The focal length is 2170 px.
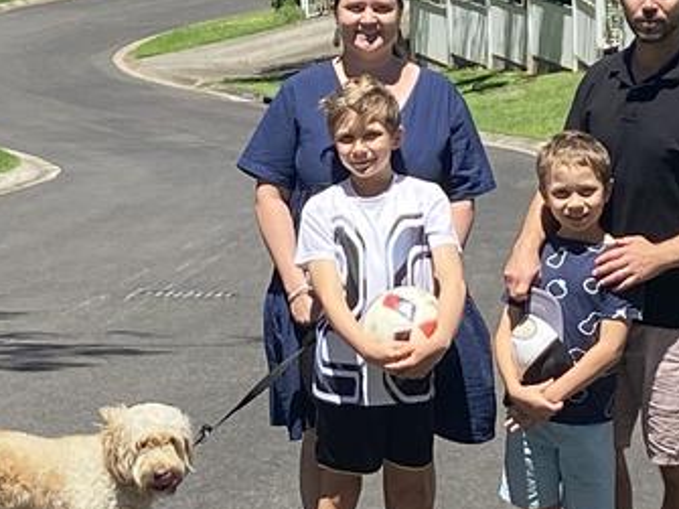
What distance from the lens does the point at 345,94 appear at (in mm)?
6194

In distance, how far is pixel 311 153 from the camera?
21.5ft

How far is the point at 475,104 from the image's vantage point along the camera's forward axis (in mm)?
41401

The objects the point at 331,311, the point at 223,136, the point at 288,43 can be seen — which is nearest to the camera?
the point at 331,311

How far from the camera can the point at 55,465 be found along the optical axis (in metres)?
6.39

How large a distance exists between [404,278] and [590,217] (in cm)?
56

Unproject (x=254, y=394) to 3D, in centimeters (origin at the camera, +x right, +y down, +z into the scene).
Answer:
(-26, 43, 670)

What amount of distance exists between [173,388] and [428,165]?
519cm

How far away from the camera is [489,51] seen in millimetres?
47850

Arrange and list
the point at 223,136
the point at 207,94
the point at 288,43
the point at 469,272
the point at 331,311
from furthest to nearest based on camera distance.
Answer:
the point at 288,43 > the point at 207,94 > the point at 223,136 > the point at 469,272 > the point at 331,311

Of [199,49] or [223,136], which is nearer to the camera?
[223,136]

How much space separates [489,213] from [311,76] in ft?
51.4

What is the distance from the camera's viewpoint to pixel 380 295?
617 cm

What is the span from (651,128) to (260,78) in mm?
44205

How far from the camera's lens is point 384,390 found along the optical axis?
20.3 ft

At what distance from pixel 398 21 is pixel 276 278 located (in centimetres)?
88

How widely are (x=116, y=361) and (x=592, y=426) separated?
6534 millimetres

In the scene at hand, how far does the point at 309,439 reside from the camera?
22.0ft

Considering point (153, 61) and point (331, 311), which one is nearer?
point (331, 311)

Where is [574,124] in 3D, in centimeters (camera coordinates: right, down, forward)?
(71, -39, 656)

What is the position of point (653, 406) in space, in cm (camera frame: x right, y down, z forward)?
(94, 45, 646)

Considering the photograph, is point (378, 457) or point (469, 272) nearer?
point (378, 457)

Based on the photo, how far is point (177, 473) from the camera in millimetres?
6059
